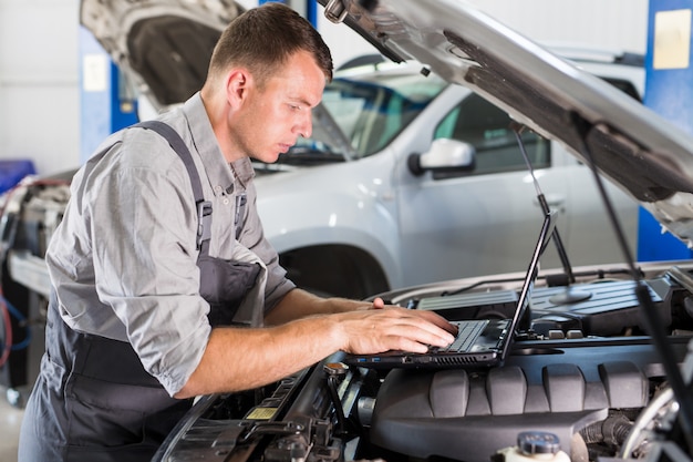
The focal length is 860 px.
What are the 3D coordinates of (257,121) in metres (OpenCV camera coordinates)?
(-0.18, -0.22, 1.74)

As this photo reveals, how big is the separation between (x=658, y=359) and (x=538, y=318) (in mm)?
473

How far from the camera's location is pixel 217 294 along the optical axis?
1.84 metres

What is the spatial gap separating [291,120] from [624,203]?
10.2 feet

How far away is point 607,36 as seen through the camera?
7.52 meters

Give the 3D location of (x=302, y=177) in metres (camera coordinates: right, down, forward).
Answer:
(-0.18, -0.22, 3.64)

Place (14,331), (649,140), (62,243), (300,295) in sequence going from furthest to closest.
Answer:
(14,331) > (300,295) > (62,243) > (649,140)

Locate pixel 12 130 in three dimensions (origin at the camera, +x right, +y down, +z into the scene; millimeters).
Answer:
(-4143, -1251, 10672)

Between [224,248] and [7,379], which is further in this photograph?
[7,379]

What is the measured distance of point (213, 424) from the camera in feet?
5.00

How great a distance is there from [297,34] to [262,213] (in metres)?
1.74

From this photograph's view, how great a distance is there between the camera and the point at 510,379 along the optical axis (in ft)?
4.78

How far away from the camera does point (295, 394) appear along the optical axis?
5.48ft

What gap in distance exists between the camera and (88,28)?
152 inches

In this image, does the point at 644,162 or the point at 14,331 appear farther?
the point at 14,331

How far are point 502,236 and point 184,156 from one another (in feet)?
8.83

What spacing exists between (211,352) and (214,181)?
0.41 m

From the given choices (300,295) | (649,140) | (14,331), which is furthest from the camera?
(14,331)

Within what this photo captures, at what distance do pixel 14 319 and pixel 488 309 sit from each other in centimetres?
284

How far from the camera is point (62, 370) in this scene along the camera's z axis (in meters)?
1.74

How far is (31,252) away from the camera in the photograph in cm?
396

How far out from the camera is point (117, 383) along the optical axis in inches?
67.2
